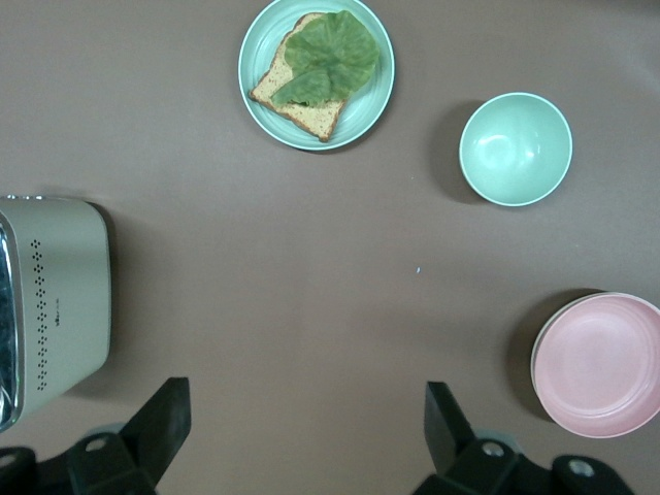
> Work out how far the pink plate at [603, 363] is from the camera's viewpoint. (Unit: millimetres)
Looks like 540 mm.
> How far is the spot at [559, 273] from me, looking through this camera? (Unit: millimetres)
It's about 546 mm away.
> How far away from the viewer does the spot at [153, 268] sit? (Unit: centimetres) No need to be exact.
Its depth is about 57 cm.
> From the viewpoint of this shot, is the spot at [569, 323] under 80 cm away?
Yes
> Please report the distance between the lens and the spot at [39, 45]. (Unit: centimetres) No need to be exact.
I'd say 54 cm.
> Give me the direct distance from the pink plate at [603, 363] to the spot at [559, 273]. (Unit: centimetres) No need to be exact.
The distance is about 14 cm.
